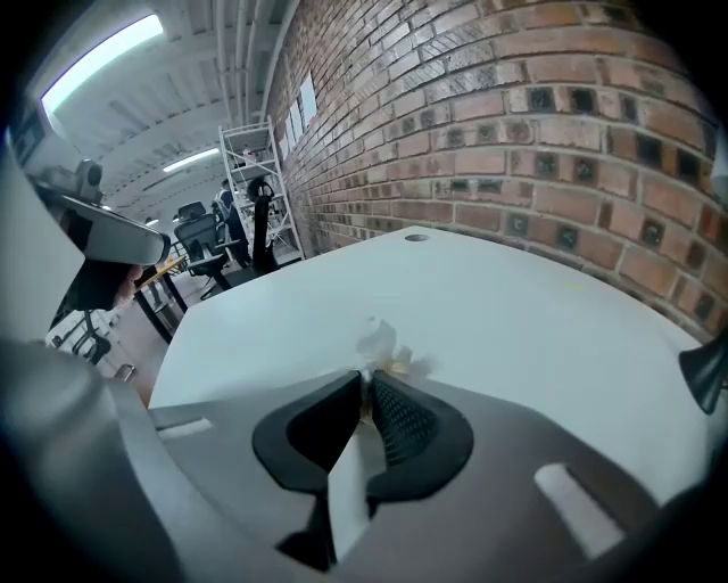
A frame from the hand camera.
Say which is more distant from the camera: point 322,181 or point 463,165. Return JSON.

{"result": "point 322,181"}

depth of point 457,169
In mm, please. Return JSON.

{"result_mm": 314}

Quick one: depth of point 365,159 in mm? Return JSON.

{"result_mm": 547}

